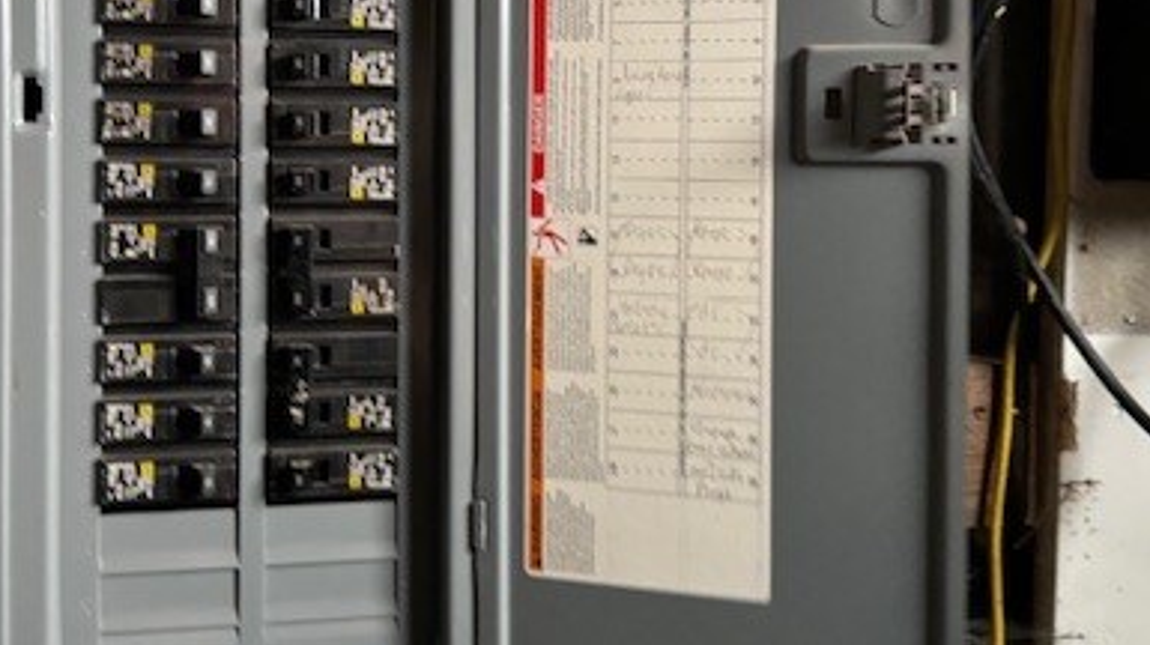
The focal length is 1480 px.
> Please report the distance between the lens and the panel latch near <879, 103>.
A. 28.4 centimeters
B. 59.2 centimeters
B
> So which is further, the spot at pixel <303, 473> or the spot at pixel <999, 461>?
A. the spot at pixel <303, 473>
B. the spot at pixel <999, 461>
B
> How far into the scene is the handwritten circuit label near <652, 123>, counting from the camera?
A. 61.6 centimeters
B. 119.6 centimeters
A
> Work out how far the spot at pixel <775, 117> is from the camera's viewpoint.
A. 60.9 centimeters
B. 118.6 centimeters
A
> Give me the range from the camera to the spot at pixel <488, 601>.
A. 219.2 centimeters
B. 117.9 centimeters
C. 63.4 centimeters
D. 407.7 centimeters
C
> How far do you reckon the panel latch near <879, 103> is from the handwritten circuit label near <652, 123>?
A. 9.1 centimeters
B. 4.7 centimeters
A
